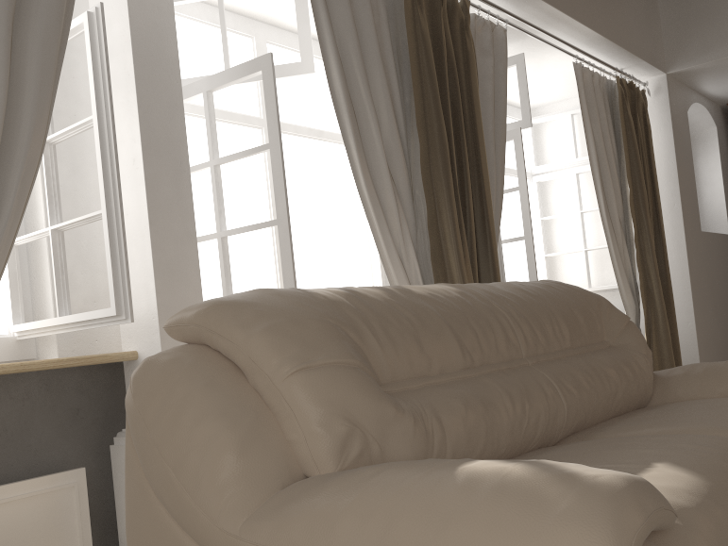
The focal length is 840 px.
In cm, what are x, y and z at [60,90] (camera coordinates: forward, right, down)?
(293, -106, -64)

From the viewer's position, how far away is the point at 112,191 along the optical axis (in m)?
2.35

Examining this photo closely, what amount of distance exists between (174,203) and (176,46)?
1.81 feet

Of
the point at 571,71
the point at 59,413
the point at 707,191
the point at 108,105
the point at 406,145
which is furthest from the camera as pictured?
the point at 707,191

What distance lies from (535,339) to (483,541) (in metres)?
1.24

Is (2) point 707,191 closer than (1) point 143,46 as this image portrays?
No

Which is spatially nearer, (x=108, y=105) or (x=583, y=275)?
(x=108, y=105)

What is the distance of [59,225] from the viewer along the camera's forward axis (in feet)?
8.25

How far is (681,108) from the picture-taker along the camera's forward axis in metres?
5.93

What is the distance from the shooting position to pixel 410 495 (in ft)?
4.02

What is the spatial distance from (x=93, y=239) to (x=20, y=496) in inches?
36.6

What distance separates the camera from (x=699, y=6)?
5.60 metres

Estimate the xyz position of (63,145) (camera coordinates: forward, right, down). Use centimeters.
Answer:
(291, -104, -44)

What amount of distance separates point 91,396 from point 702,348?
4.27 m

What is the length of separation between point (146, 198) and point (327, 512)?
66.0 inches

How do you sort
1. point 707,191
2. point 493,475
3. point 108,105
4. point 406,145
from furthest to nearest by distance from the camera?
point 707,191, point 406,145, point 108,105, point 493,475

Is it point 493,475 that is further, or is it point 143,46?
point 143,46

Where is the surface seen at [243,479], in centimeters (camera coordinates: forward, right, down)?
(143, -21, 36)

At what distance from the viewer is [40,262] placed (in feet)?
9.28

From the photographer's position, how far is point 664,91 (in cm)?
574

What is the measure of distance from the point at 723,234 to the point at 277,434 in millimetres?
5796

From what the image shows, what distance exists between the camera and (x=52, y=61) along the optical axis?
81.1 inches

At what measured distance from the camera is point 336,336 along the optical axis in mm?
1628
